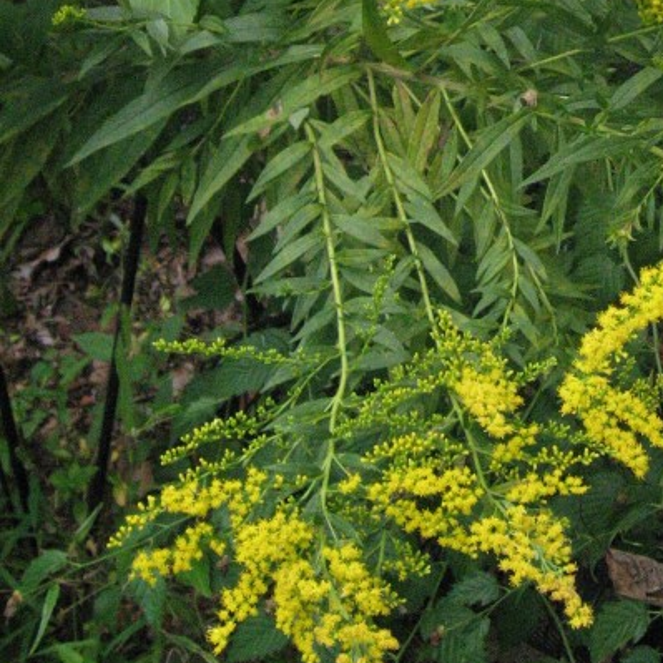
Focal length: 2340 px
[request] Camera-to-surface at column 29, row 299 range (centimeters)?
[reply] 312 cm
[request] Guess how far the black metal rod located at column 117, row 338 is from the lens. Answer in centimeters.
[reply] 254 cm
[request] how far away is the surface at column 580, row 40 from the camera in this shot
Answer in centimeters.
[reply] 224 cm
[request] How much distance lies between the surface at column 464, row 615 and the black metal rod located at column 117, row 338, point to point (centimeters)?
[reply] 52 cm
